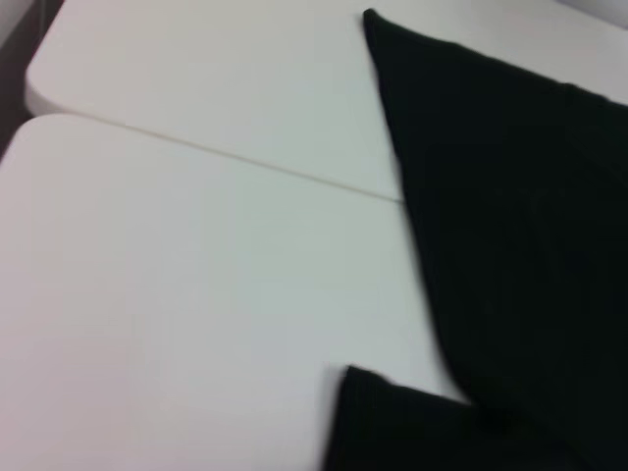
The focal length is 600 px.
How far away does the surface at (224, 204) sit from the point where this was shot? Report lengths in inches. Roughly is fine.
14 in

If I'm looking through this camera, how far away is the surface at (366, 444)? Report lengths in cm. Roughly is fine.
27 cm

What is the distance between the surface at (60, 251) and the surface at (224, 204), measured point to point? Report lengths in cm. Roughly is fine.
10 cm

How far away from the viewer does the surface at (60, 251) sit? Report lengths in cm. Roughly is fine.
28 cm

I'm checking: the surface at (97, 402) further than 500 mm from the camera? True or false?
false

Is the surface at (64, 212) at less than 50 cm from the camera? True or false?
true

